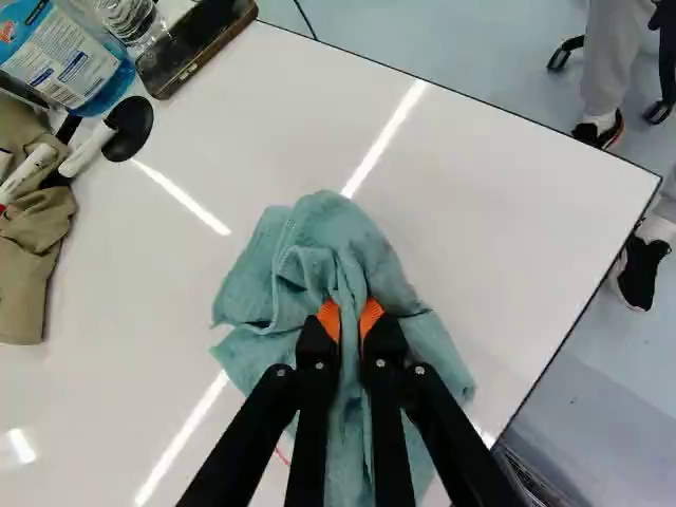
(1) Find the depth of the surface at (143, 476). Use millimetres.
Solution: Roughly 242 mm from the viewpoint.
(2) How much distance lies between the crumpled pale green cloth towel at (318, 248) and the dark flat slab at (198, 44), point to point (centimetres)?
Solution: They're about 31.3 cm apart.
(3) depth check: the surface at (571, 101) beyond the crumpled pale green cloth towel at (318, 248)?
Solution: Yes.
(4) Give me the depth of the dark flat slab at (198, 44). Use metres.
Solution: That's 0.288 m.
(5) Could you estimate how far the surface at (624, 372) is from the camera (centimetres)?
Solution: 76.7 cm or so.
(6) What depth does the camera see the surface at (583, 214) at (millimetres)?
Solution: I'd say 184 mm.
